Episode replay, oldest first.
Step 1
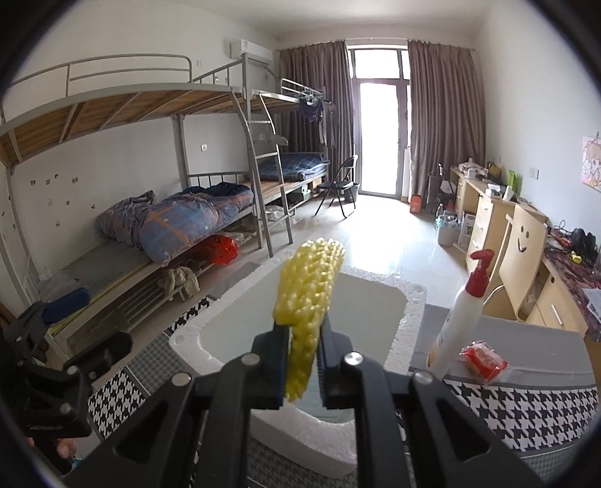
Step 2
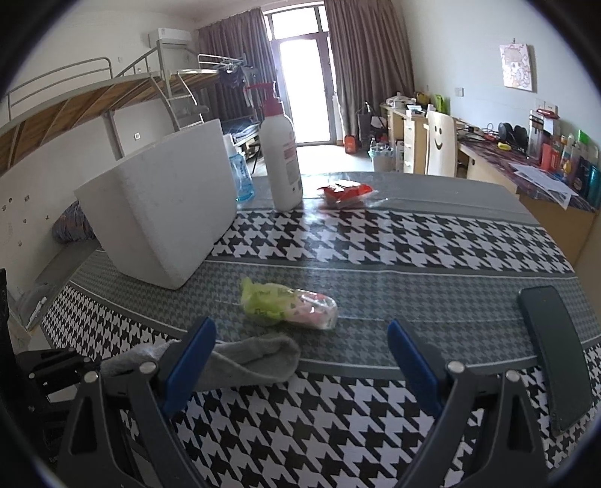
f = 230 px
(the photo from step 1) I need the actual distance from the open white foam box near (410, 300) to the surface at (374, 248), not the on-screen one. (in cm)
roughly 207 centimeters
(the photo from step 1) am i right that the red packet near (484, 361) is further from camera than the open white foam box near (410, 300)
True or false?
True
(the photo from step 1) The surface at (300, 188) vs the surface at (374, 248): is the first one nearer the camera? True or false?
False
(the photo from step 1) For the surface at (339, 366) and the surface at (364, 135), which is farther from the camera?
The surface at (364, 135) is farther.
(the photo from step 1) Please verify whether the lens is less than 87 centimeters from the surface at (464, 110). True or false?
False
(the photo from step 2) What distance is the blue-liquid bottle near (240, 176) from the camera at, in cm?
Looks like 38 centimeters.
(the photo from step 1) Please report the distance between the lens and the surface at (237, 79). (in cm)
It's roughly 238 centimeters from the lens.
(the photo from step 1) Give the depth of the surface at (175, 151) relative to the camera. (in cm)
I'd say 204 centimeters.
